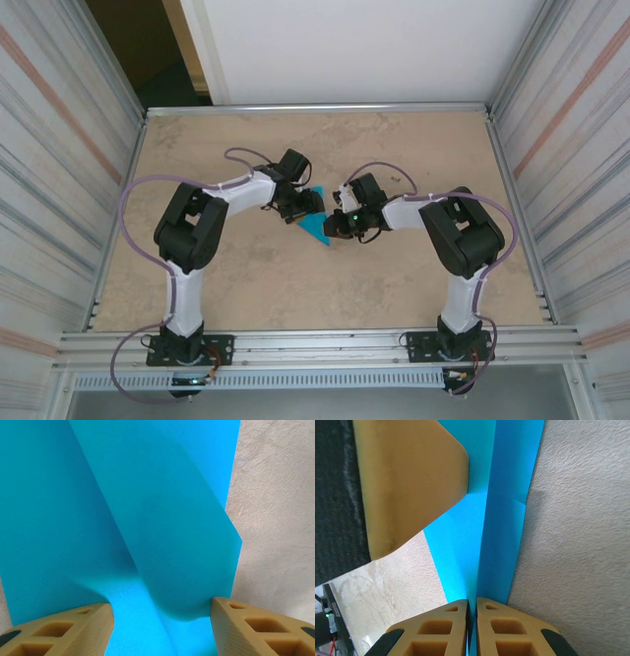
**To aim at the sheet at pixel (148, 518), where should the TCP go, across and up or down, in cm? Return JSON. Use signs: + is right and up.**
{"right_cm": -0.4, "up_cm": 4.2}

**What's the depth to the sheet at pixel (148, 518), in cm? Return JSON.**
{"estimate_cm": 8.5}

